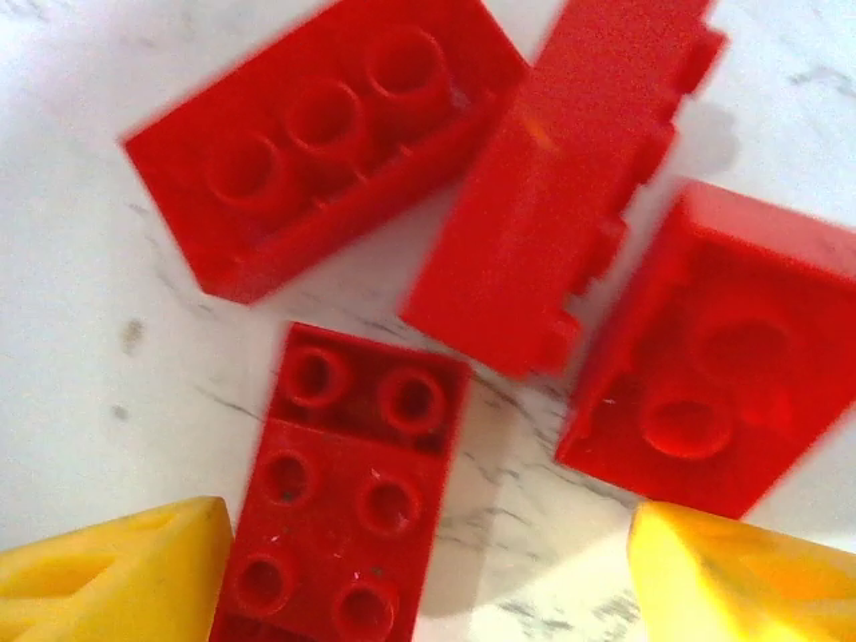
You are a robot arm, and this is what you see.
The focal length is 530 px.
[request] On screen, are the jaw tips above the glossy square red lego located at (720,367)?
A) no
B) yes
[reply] A)
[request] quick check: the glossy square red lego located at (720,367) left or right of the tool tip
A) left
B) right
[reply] B)
